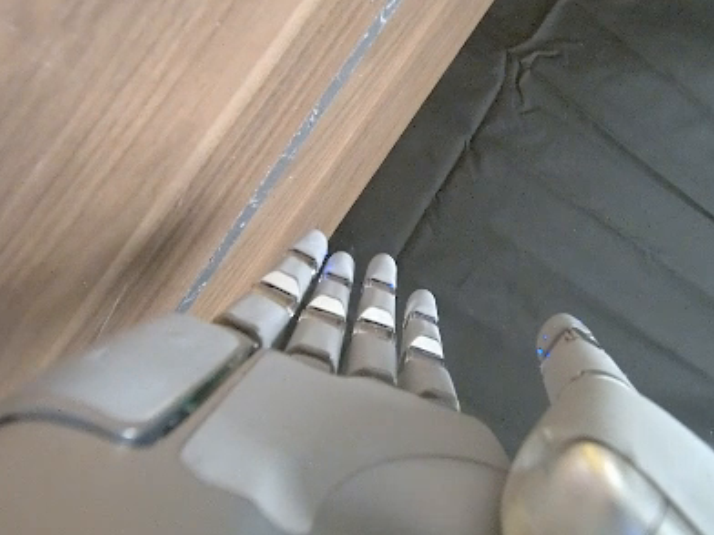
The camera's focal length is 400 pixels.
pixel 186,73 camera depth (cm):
16.2
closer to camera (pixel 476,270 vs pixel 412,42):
pixel 412,42
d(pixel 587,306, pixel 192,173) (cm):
50.3
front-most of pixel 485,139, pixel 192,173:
pixel 192,173
